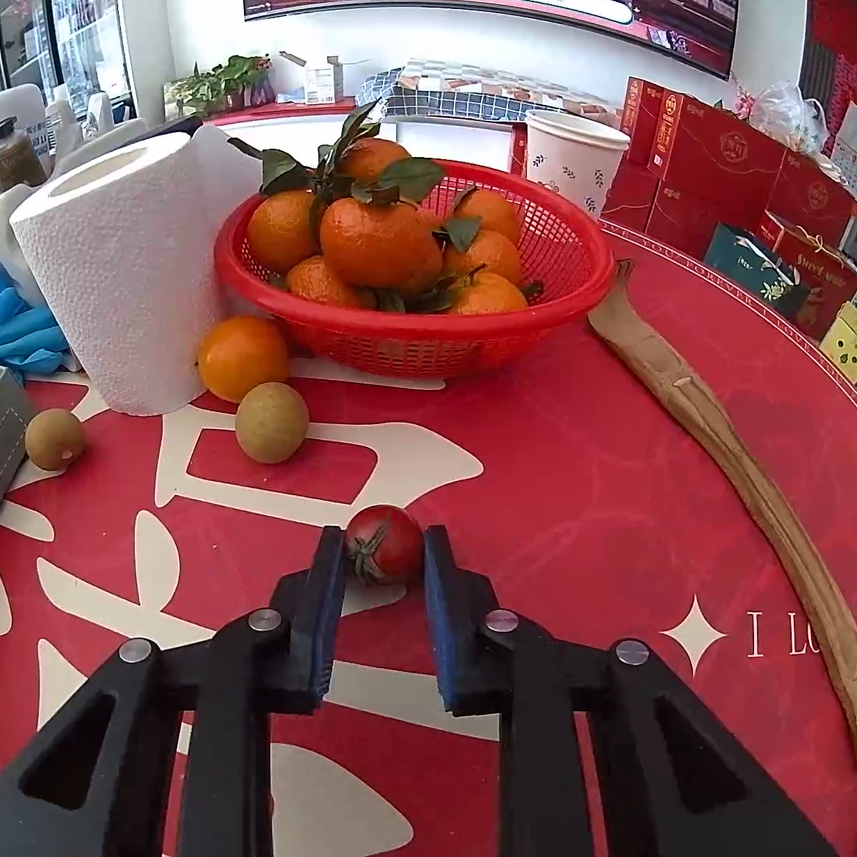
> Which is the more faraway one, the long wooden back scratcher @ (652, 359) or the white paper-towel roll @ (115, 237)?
The long wooden back scratcher
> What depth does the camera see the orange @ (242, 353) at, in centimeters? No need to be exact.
Approx. 14cm
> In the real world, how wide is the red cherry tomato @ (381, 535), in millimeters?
Approx. 21mm
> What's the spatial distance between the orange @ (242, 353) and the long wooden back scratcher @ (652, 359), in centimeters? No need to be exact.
Approx. 18cm
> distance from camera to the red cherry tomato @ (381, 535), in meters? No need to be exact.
Approx. 0.11m
